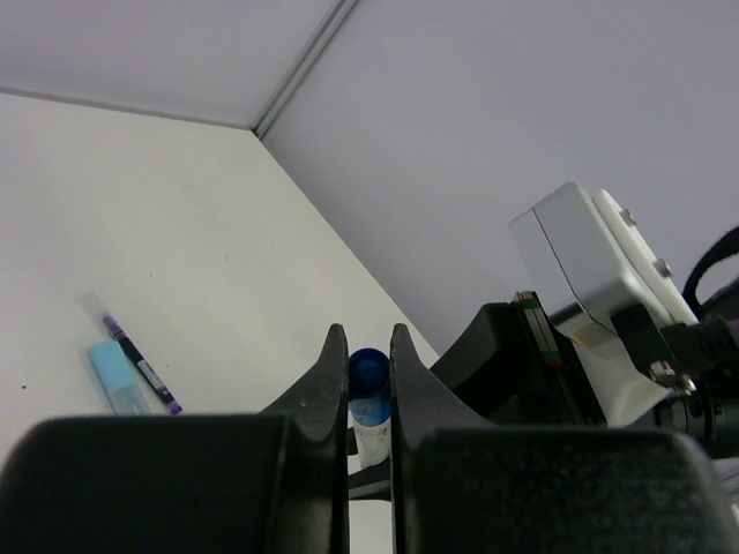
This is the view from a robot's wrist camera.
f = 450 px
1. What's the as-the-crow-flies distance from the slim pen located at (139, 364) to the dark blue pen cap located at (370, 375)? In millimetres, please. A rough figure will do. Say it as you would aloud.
three hundred thirty-seven millimetres
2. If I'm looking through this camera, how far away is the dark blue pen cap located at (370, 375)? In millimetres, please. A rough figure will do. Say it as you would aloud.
one hundred forty-one millimetres
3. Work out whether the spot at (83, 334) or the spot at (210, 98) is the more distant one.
the spot at (210, 98)
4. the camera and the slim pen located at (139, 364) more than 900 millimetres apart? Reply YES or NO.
NO
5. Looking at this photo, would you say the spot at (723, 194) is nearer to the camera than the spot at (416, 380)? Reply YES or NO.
NO
